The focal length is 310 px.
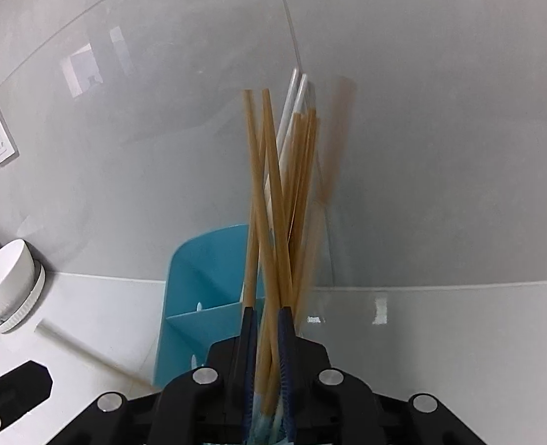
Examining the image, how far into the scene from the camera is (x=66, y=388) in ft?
0.870

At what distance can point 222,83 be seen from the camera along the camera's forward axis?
0.205 metres

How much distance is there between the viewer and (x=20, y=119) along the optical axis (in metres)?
0.257

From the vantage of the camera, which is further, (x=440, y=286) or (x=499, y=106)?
(x=440, y=286)

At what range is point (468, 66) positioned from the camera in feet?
0.504

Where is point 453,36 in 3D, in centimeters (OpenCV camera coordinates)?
(11.6, -12.3, 14.5)

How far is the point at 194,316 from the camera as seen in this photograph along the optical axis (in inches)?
6.78

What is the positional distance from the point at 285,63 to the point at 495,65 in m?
0.147

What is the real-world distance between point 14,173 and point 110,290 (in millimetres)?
233

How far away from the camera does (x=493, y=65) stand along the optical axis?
0.146m

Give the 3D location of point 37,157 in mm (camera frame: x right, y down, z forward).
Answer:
(-292, -87, 290)

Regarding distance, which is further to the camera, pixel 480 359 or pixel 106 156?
pixel 106 156

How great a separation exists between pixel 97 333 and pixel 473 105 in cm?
46.0

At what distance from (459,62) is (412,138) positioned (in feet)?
0.224

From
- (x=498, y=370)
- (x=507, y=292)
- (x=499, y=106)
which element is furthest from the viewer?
(x=507, y=292)

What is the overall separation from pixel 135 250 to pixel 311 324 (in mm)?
229

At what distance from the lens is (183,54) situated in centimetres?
19.4

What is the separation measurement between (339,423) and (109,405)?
0.195 ft

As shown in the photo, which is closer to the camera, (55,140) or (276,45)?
(276,45)

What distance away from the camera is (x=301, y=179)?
6.05 inches

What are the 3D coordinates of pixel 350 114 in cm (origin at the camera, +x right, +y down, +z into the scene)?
(5.4, -7.6, 20.0)

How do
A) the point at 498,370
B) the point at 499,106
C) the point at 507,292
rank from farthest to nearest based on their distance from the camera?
the point at 507,292
the point at 498,370
the point at 499,106

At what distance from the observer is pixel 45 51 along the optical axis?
0.657 feet
